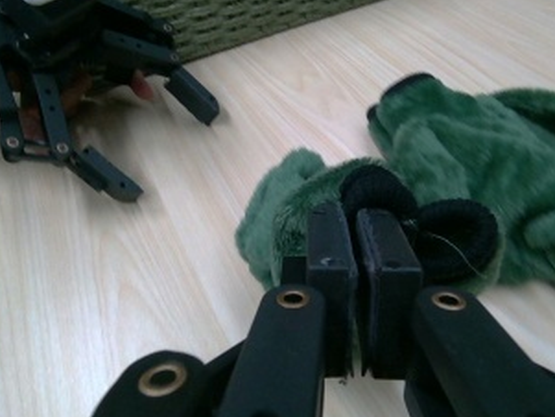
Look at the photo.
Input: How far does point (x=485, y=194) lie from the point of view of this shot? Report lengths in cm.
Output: Approx. 18.3 cm
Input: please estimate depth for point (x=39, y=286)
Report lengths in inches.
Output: Approx. 9.1 in
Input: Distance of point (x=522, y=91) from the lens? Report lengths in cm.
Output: Approx. 24.2 cm
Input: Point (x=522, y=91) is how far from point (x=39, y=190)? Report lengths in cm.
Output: Approx. 32.4 cm
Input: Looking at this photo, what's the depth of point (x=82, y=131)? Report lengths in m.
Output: Approx. 0.316 m
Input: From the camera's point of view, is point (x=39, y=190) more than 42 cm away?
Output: No
